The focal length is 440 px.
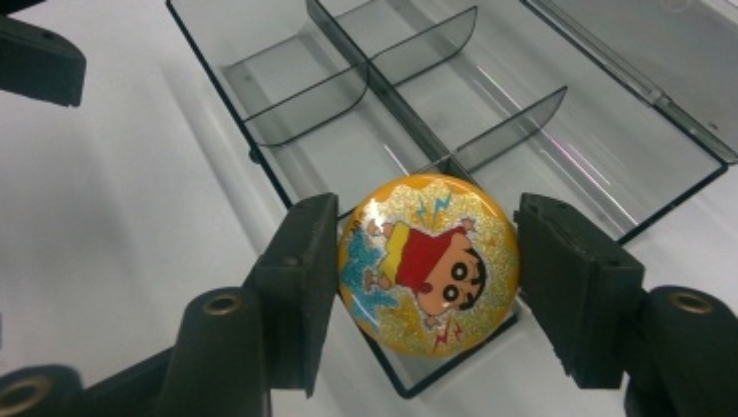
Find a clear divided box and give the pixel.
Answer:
(386, 91)

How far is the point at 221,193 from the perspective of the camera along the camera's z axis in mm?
188

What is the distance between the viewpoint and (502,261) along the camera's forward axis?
0.288 feet

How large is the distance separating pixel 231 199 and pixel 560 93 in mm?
139

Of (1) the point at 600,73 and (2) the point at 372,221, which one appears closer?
(2) the point at 372,221

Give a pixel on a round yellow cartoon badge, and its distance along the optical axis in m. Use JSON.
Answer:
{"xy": [426, 263], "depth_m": 0.086}

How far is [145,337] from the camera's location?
0.536 ft

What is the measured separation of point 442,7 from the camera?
0.22 metres

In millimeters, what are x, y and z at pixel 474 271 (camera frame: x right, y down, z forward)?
(21, 13, 87)

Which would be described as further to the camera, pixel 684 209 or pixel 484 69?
pixel 484 69

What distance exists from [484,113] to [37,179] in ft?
0.66

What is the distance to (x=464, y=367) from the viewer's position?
147 mm

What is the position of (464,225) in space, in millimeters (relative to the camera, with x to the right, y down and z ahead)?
(19, 3, 87)

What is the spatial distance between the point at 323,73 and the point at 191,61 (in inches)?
2.78

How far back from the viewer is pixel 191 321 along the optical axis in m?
0.07

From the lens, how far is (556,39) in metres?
0.20

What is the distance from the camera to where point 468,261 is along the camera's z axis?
0.283ft

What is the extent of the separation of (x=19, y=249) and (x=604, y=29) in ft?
0.92

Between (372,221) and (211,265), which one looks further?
(211,265)
